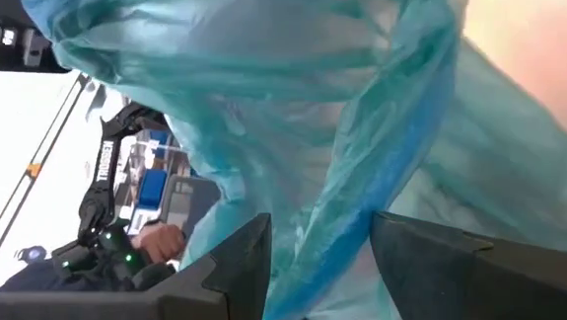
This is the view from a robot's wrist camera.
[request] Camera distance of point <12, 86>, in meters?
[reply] 3.132 m
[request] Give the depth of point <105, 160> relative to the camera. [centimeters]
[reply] 70.4 cm
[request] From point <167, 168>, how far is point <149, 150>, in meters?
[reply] 0.301 m
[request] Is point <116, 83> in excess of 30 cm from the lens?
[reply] no
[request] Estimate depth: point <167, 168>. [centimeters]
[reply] 365.7 cm
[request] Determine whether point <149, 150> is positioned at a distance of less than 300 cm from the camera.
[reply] no
